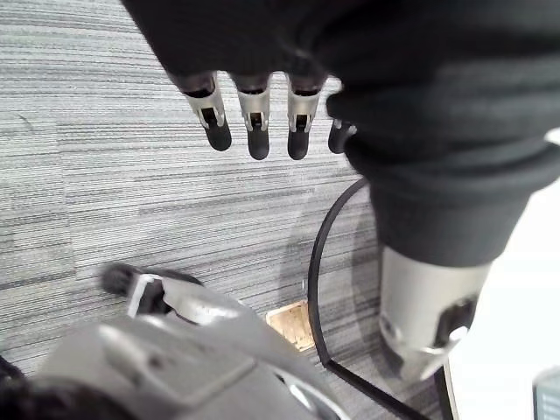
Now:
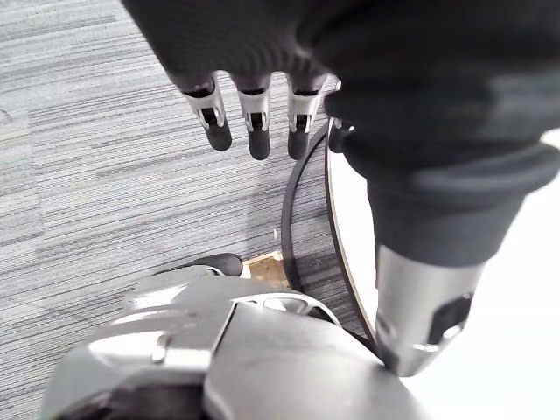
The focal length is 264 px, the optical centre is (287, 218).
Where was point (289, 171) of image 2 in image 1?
[318, 226]
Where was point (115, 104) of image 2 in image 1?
[164, 137]
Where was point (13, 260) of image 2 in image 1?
[37, 302]
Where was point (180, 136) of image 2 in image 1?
[228, 180]
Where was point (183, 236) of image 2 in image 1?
[223, 283]
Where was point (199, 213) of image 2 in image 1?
[238, 261]
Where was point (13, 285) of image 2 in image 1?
[36, 332]
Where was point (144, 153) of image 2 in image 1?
[191, 194]
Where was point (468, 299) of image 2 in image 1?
on the gripper
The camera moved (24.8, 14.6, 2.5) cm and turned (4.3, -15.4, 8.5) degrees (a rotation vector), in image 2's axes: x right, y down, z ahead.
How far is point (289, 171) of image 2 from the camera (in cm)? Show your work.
In image 1: (318, 226)
Lens distortion: small
Corrected for the turn = (318, 226) rotated by (-4.3, 15.4, -8.5) degrees = (397, 237)
Shift in x = 397 − 289 = 108 px
Pixels from centre = 397 − 287 = 110 px
Depth = (focal length × move right − pixels from centre × move ahead) ÷ shift = (264 × 24.8 − 110 × 2.5) ÷ 108 = (6547.2 − 275) ÷ 108 = 6272.2 ÷ 108 = 58.1 cm
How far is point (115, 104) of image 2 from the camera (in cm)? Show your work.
In image 1: (164, 137)
Lens distortion: small
Corrected for the turn = (164, 137) rotated by (-4.3, 15.4, -8.5) degrees = (236, 176)
Shift in x = 236 − 115 = 121 px
Pixels from centre = 236 − 287 = -51 px
Depth = (focal length × move right − pixels from centre × move ahead) ÷ shift = (264 × 24.8 − (-51) × 2.5) ÷ 121 = (6547.2 − (-127.5)) ÷ 121 = 6674.7 ÷ 121 = 55.2 cm
